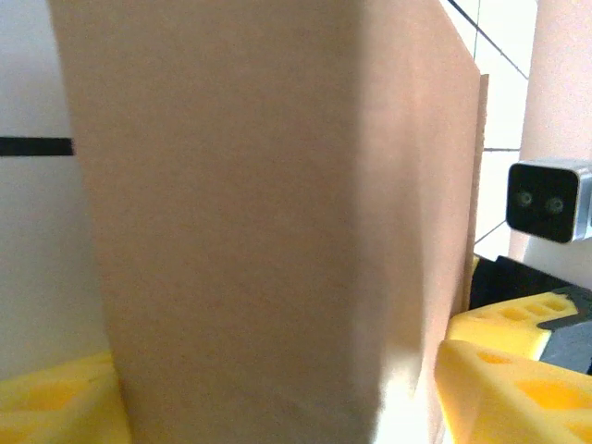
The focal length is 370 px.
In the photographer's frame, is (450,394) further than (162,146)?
Yes

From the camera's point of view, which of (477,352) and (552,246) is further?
(552,246)

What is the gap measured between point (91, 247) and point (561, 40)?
0.67 metres

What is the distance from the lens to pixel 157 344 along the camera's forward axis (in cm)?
6.7

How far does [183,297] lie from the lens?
0.209 feet

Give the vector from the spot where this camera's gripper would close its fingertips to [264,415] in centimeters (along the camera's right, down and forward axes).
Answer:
(-0.7, 0.2, -2.6)

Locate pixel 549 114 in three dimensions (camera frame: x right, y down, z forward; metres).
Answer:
(0.384, -0.165, 0.545)

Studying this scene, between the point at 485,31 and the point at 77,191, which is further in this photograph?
the point at 485,31

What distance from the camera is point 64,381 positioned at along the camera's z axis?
7.1 cm

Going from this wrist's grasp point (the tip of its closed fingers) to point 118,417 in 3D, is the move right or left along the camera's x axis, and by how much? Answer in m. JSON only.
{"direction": "left", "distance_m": 0.035}

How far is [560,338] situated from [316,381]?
136 millimetres

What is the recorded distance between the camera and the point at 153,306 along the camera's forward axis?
65 millimetres

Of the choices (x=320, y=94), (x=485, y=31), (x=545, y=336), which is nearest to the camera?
(x=320, y=94)

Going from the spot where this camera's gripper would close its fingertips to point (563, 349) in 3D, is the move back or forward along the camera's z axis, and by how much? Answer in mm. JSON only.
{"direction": "forward", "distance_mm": 57}

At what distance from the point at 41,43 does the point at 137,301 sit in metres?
0.06

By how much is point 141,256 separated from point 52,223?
0.03 m

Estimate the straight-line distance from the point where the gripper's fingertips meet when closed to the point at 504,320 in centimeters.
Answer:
10.8

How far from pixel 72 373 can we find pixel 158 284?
30mm

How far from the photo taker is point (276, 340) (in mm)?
63

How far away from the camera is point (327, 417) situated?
0.216ft

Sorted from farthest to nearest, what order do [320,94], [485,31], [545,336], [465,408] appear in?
[485,31] → [545,336] → [465,408] → [320,94]

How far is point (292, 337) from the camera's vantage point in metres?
0.06

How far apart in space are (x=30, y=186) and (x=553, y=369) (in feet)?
0.38

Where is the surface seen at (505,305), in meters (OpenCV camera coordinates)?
(0.097, 0.038, 0.168)

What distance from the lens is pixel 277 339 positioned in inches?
2.48

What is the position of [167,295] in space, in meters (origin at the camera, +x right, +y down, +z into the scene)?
(-0.022, 0.013, 0.064)

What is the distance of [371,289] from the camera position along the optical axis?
0.194 ft
